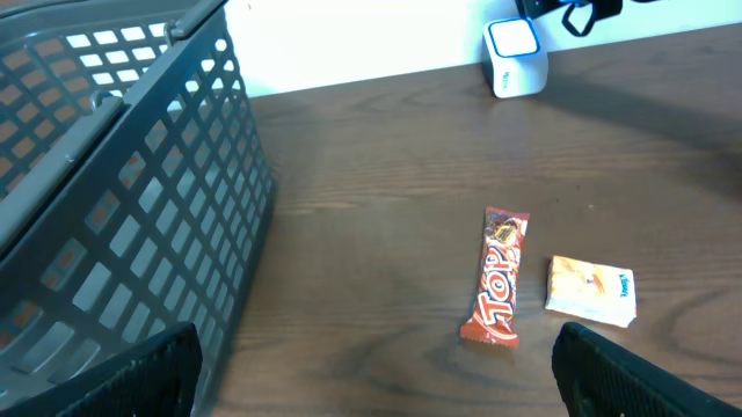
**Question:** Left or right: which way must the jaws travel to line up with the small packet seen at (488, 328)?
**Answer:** Should be right.

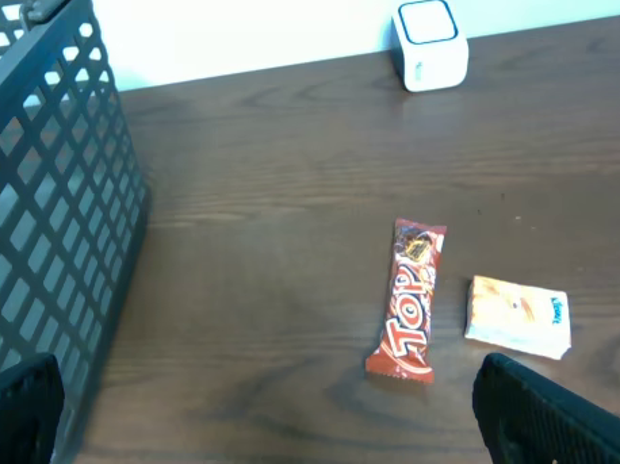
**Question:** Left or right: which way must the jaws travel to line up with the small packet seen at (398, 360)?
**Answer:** Should be right.

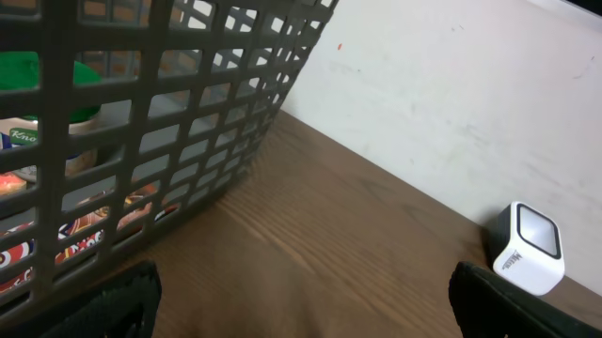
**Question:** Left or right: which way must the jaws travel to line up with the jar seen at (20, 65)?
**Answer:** Should be left.

